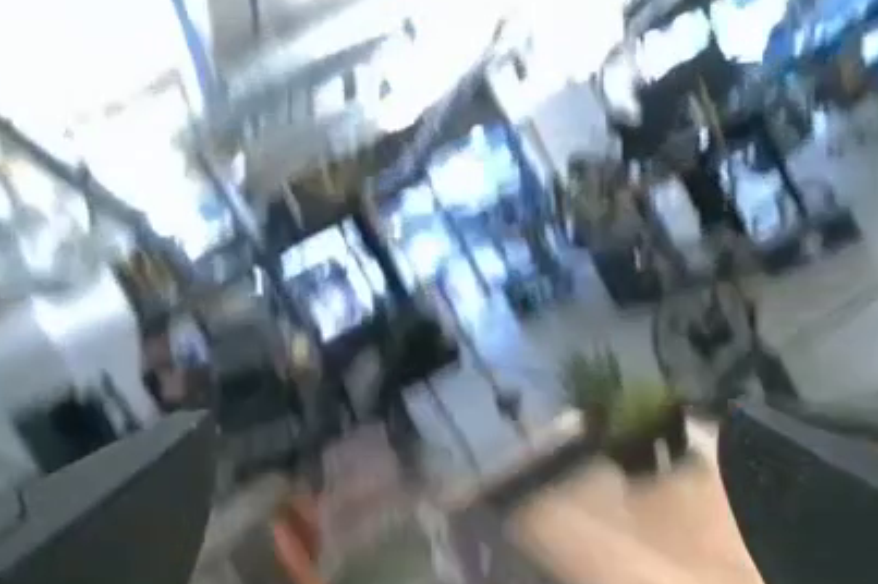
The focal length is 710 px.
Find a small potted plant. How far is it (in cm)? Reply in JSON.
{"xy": [648, 415], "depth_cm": 68.7}
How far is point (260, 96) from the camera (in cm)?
443.2
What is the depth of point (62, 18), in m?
3.666
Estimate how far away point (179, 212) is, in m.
4.464
